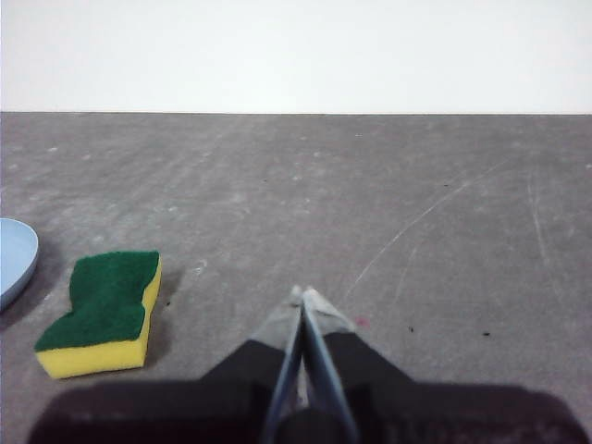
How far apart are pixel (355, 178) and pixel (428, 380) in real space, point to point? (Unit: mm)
Around 307 millimetres.

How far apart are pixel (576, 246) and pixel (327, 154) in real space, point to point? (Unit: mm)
Around 334 millimetres.

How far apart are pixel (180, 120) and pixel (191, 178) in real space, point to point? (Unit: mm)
Around 272 millimetres.

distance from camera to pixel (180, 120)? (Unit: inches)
Around 30.7 inches.

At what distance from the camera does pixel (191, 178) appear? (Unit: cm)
Around 55.6 centimetres.

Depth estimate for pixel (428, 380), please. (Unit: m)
Around 0.274 metres.

